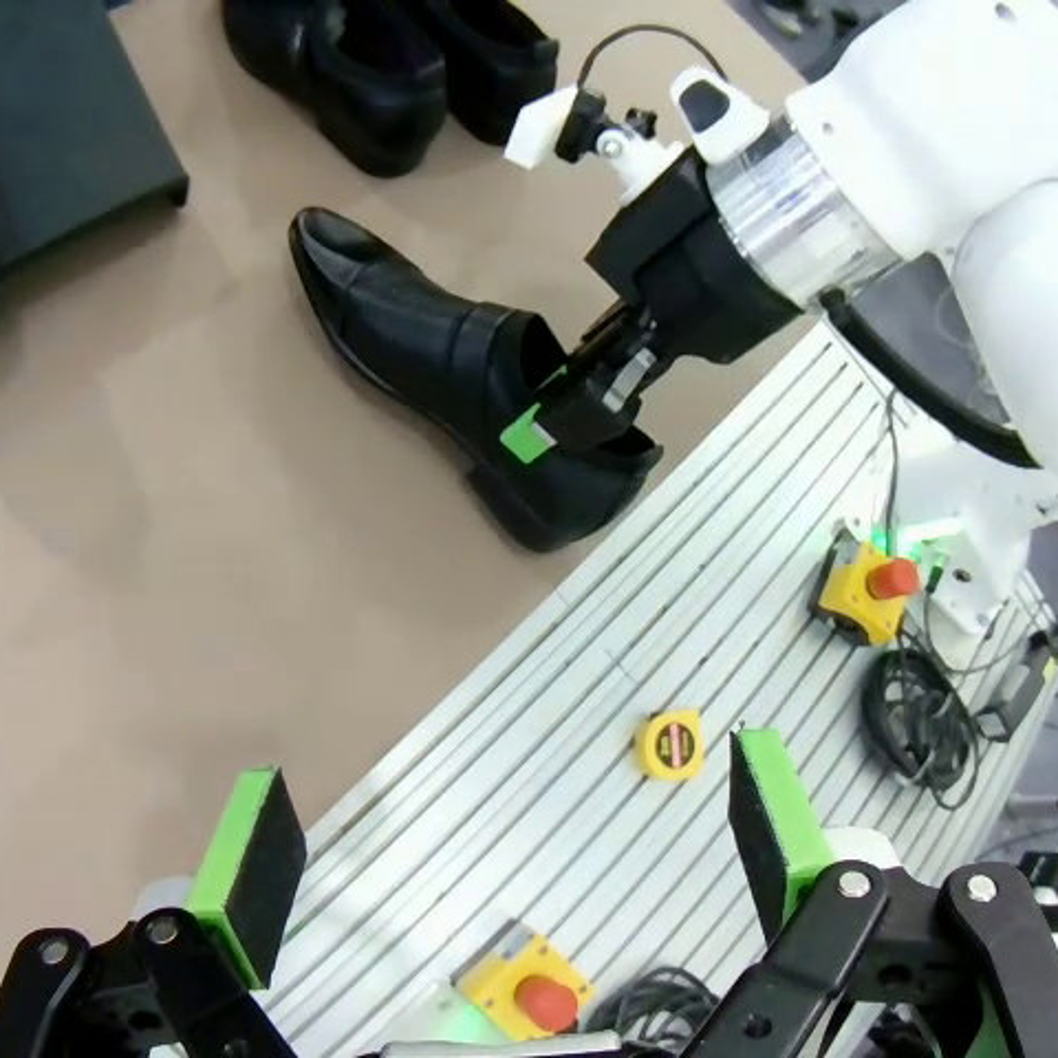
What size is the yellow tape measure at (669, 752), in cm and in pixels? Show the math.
Physical span ≈ 5.9 cm
Edge pixels: (664, 713), (673, 781)
Apparent span = sqrt((673 - 664)^2 + (781 - 713)^2) = 69 px
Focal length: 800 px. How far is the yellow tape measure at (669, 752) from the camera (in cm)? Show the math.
Depth = focal length * physical span / apparent span = 800 * 5.9 / 69 = 68.4 cm
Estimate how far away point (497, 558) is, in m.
0.513
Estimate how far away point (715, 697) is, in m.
0.703
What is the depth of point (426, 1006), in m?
0.556
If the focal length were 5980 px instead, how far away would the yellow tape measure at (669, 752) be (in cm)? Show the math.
Depth = focal length * physical span / apparent span = 5980 * 5.9 / 69 = 511.3 cm
